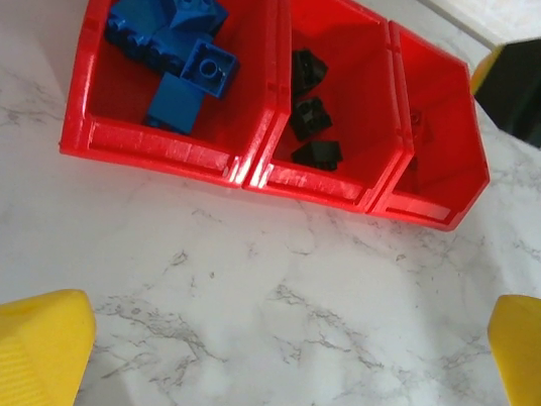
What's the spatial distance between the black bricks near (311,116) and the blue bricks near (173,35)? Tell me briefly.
Around 0.136 metres.

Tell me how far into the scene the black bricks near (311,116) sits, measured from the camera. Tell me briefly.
It's roughly 0.357 metres from the lens.

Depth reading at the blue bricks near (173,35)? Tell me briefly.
Roughly 0.287 metres.

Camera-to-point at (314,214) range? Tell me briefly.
The point at (314,214) sits about 0.355 metres away.

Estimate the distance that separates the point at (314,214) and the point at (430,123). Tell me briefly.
roughly 0.192 metres

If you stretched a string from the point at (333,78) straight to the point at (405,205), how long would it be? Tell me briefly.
Close to 0.145 metres.

